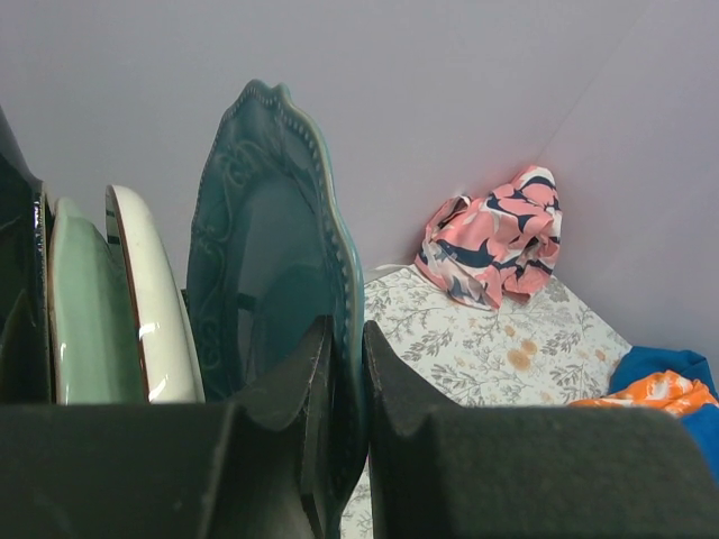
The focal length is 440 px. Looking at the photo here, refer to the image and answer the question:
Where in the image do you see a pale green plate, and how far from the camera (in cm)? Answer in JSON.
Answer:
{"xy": [80, 314], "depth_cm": 13.1}

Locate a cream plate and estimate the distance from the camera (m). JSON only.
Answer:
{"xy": [152, 303], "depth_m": 0.135}

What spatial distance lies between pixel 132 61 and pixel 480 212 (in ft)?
1.91

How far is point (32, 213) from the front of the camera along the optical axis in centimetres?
13.0

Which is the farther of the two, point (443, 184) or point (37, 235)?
point (443, 184)

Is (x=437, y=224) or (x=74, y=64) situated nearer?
(x=74, y=64)

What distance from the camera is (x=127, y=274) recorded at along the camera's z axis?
0.452ft

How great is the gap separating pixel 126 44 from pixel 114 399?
26.0 cm

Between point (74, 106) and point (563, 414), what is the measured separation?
1.154 feet

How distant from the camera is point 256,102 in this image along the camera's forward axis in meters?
0.18

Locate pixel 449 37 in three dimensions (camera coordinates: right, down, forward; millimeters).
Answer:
(108, -257, 476)

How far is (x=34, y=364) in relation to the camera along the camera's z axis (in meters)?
0.12

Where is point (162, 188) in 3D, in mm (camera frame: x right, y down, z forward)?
(-164, -75, 382)

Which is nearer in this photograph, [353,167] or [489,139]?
[353,167]

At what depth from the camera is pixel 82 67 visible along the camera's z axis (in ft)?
0.92

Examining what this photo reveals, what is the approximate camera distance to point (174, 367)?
0.13 m

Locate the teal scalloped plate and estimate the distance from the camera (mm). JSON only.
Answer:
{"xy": [264, 259], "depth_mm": 212}

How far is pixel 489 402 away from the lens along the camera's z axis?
24.41 inches

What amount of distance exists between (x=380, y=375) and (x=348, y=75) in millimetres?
394

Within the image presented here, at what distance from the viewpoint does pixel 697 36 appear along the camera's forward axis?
63.7 centimetres
